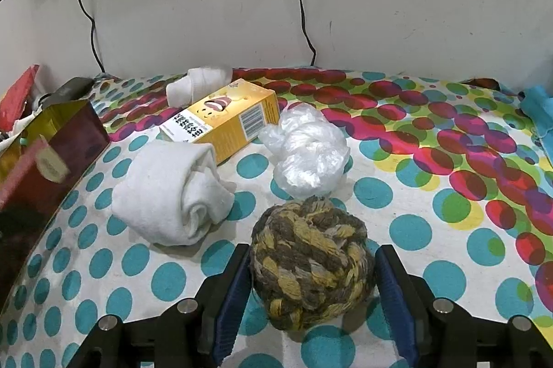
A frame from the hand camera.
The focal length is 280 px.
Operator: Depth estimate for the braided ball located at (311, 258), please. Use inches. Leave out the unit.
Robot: 3.8
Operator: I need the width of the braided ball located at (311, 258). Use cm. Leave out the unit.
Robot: 4.4
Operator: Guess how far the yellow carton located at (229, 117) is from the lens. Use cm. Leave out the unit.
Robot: 19.2
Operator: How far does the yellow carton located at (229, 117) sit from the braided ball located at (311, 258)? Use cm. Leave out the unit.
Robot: 13.3
